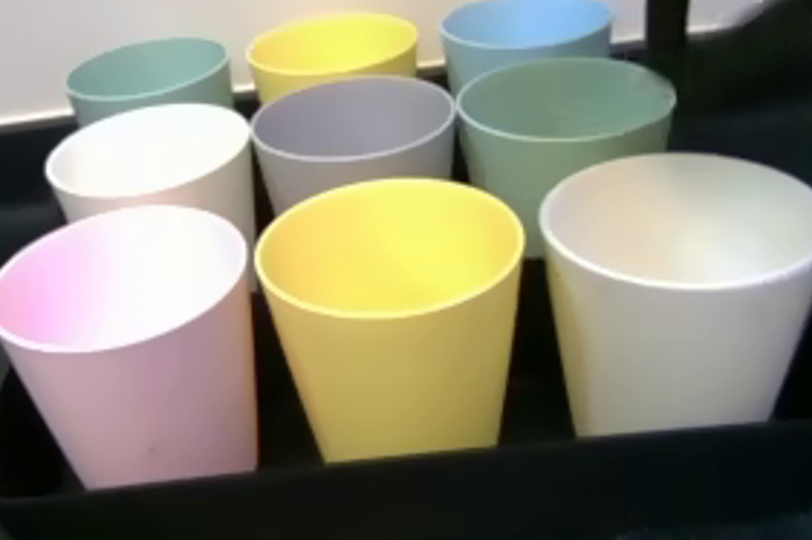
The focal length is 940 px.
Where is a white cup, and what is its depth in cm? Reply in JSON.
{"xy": [689, 235], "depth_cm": 28.0}
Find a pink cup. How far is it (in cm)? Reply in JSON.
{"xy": [119, 301], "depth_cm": 30.0}
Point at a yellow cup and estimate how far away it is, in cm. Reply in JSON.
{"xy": [388, 258], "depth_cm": 29.5}
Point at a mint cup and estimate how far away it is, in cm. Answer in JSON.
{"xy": [567, 114], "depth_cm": 35.6}
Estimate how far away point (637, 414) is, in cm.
26.1
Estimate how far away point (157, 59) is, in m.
0.418
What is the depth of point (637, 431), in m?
0.265
